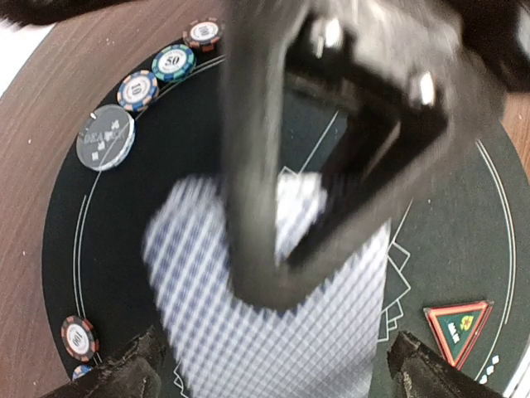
The gripper is lined up with the blue chip near (174, 62) once it moves 8.9 cm left and 11.5 cm up.
The remaining forward travel before the fingers are even with the blue chip near (174, 62) is 18.3 cm.
